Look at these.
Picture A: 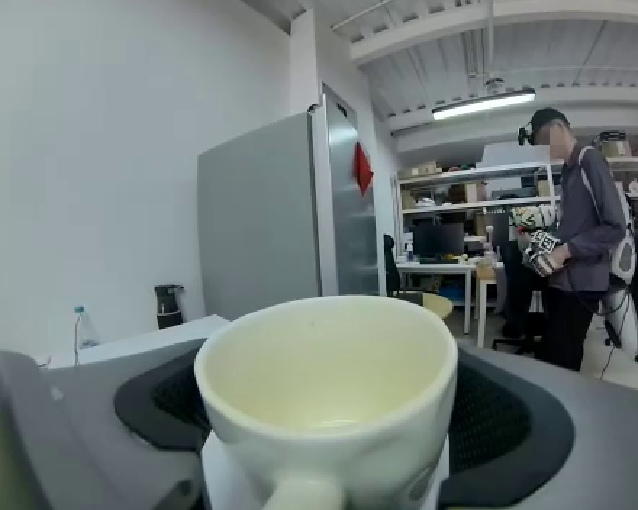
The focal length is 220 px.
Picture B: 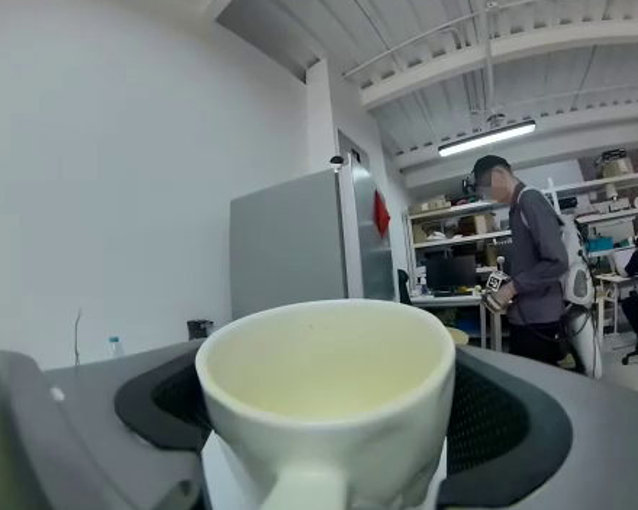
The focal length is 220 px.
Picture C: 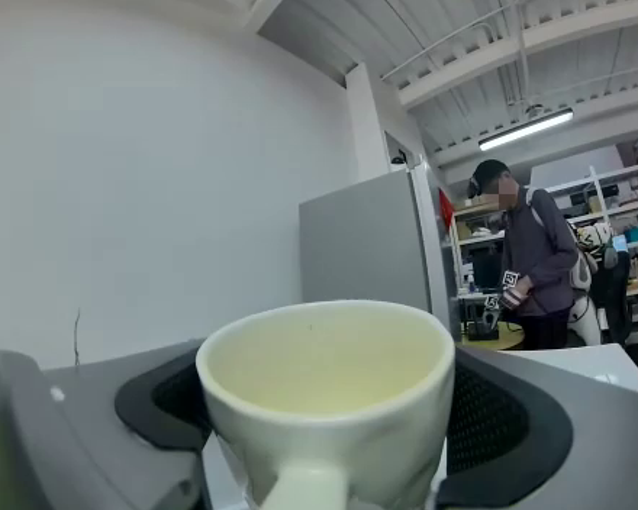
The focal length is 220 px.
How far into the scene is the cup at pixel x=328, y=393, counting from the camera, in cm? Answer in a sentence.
That's 11.6 cm.
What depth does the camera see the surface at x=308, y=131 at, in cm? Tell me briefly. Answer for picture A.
Estimated at 50.5 cm.
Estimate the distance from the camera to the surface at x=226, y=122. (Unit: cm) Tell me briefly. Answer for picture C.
Maybe 86.4 cm.
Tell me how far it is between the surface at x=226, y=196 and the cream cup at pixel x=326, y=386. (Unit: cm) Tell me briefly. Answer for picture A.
Somewhere around 68.2 cm.
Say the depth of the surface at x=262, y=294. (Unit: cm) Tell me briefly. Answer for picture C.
87.9 cm from the camera.
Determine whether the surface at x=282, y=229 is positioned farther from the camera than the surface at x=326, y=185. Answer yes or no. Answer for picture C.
no
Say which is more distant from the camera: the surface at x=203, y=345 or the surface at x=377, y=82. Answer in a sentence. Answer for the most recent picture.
The surface at x=377, y=82 is deeper.
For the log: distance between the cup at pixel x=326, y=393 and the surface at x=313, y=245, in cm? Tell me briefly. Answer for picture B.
Roughly 55.7 cm in a straight line.
